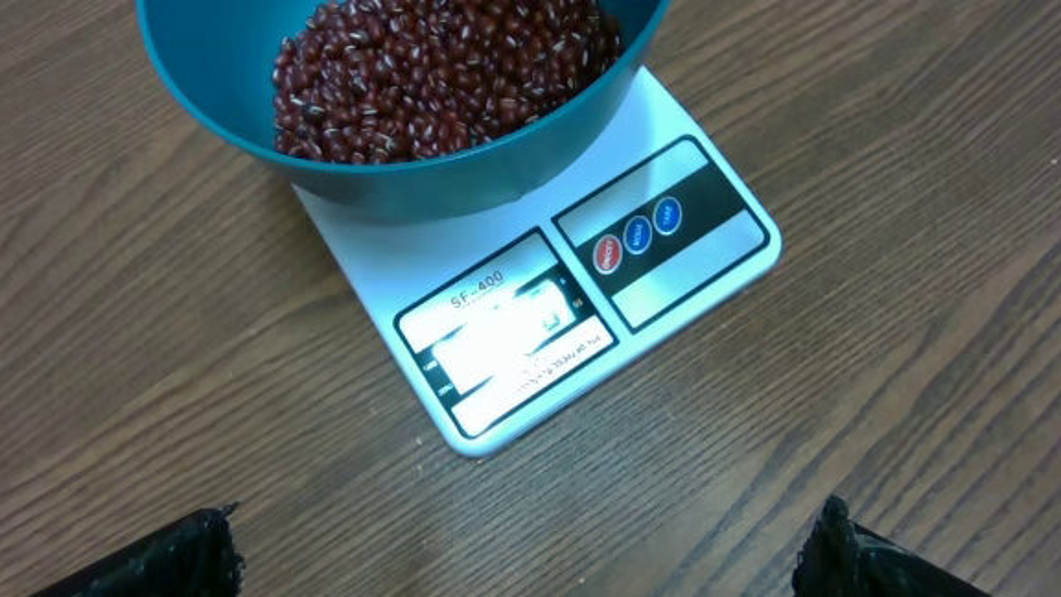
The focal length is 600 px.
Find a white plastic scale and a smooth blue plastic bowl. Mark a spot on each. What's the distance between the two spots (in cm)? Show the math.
White plastic scale: pixel (549, 284), depth: about 23.1 cm
Smooth blue plastic bowl: pixel (214, 39), depth: about 20.7 cm
Gap across the image: about 14.5 cm
Depth gap = 23.1 - 20.7 = 2.4 cm
Total distance = sqrt(gap across the image^2 + depth gap^2) = sqrt(14.5^2 + 2.4^2) = 14.7 cm
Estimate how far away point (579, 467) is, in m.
0.227
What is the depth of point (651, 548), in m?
0.216
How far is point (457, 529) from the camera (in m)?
0.223
